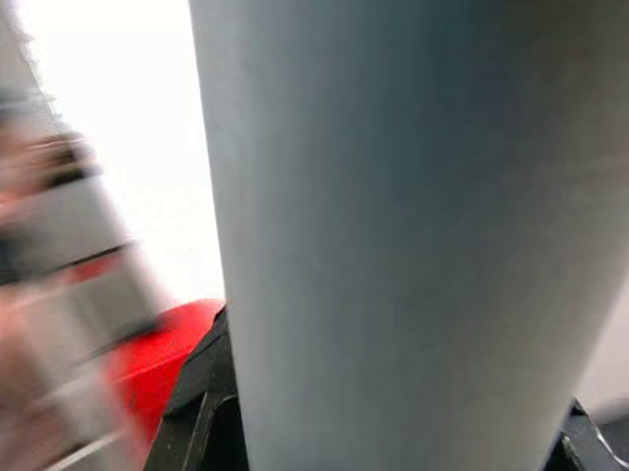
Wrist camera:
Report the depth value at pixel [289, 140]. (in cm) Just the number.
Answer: 4.2
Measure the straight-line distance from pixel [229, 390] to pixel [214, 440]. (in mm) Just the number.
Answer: 7
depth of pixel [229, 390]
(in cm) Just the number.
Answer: 6.4
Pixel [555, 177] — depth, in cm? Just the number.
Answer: 3.9
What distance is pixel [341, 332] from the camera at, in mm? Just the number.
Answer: 48
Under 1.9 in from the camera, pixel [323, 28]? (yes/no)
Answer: Yes
